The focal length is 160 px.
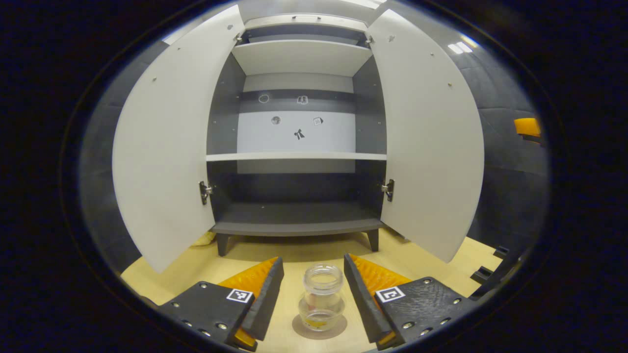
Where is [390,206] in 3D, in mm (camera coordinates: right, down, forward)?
(214, 85, 397)

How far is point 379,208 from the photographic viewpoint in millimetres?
460

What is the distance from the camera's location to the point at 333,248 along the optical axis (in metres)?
0.483

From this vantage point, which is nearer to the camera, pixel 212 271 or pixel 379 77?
pixel 212 271

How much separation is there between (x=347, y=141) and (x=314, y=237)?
1.580 ft

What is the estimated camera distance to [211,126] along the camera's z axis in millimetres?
363

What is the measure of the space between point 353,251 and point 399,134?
1.408 feet

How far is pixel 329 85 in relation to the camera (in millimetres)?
607

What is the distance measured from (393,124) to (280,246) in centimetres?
56.1

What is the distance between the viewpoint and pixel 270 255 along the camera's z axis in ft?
1.427

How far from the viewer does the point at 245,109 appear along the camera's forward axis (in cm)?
58.5

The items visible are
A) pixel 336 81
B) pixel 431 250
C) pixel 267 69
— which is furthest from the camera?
pixel 336 81

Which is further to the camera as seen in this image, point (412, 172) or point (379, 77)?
point (379, 77)

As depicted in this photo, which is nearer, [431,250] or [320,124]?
[431,250]

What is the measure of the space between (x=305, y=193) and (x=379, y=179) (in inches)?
12.90

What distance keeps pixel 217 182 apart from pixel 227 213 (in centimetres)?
12.9

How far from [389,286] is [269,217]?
445 mm

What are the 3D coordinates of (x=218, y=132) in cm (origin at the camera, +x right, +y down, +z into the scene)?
(-30.5, -16.9, 41.4)

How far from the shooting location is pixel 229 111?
0.476 meters

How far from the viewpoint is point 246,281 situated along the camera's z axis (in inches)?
3.49

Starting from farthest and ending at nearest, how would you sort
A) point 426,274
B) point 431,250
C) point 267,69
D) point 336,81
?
point 336,81 → point 267,69 → point 426,274 → point 431,250

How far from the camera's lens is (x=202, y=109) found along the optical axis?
0.287 metres

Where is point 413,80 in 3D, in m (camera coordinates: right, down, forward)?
(0.227, -0.256, 0.233)
